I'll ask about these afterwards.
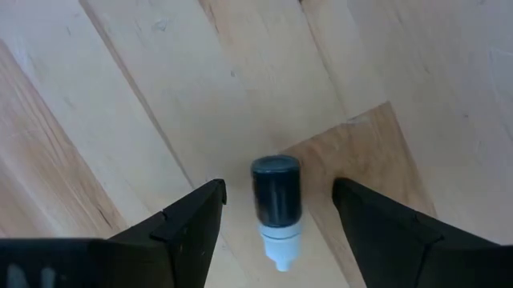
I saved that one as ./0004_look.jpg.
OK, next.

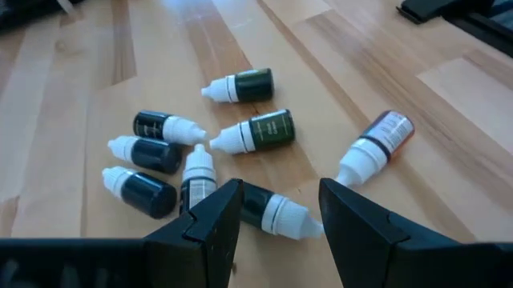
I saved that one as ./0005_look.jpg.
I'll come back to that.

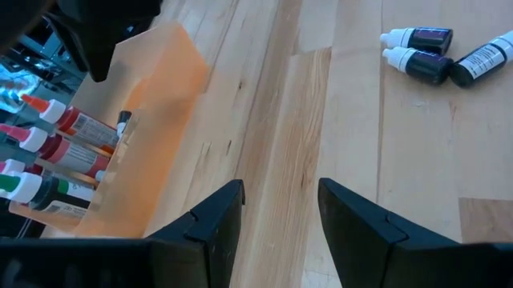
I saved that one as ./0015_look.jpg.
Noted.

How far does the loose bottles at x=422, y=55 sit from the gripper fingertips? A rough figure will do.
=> Around 6 in to the loose bottles at x=422, y=55.
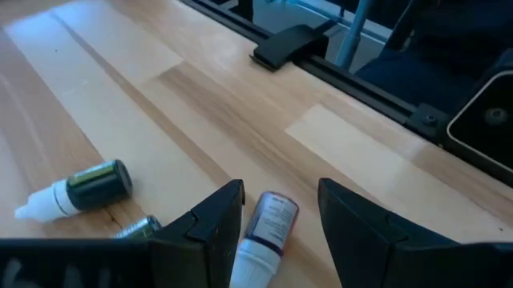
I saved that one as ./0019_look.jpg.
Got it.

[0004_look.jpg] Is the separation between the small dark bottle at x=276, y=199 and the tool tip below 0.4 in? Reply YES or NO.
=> NO
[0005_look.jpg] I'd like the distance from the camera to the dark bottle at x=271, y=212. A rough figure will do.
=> 4 in or so.
